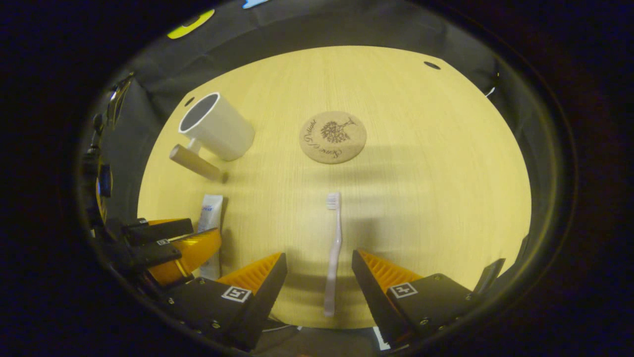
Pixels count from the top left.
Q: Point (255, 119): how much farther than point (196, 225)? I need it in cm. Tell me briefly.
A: Around 4.6 centimeters, I think.
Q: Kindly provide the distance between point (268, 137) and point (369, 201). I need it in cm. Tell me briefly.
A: roughly 16.8 centimeters
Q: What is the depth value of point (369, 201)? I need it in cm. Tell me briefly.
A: 16.4 centimeters.
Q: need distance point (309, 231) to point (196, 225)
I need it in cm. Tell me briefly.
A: 18.5 centimeters or so.
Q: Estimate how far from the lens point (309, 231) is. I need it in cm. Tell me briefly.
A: 16.4 centimeters or so.
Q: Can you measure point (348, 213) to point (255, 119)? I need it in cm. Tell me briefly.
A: I'd say 22.1 centimeters.
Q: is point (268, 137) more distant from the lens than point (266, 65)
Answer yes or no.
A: No.
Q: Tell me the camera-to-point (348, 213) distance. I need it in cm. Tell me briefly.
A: Maybe 16.4 centimeters.
